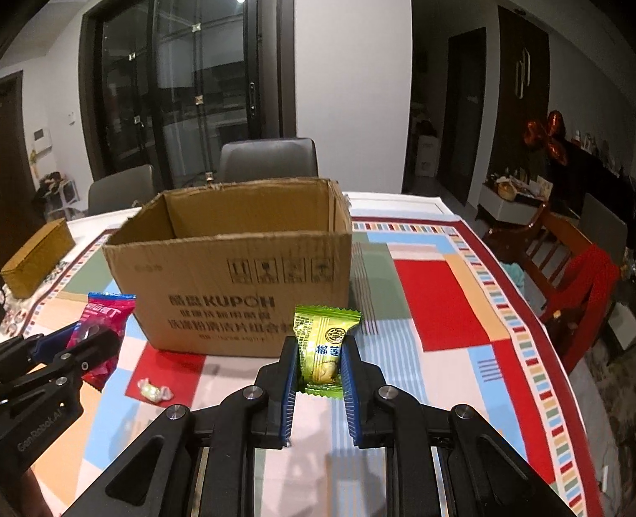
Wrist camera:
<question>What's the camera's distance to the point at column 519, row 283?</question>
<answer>55.0 centimeters</answer>
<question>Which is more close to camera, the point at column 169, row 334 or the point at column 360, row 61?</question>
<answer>The point at column 169, row 334</answer>
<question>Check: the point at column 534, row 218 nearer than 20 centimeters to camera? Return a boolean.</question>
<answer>False</answer>
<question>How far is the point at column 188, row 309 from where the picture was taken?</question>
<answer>21.5 centimeters</answer>
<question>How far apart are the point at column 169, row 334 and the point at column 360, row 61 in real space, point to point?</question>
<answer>135.0 centimeters</answer>
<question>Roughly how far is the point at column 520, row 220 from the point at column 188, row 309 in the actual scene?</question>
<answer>246.2 centimeters</answer>
